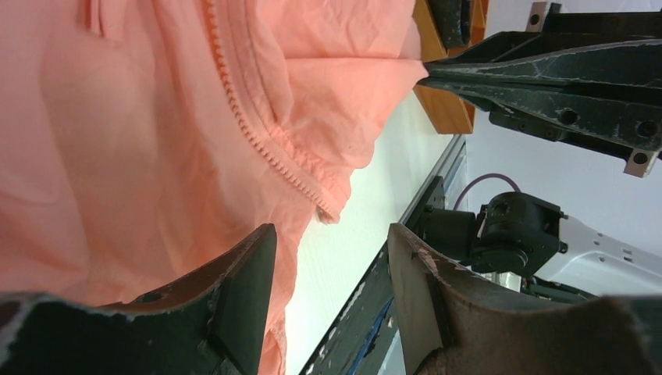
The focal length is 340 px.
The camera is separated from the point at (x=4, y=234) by 86 mm.
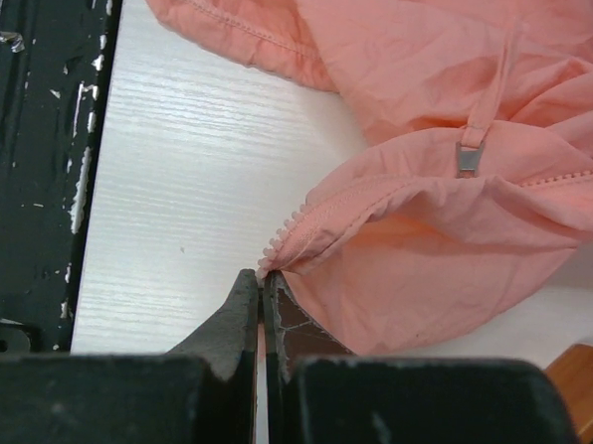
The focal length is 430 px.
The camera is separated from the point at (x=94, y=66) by 232 mm.
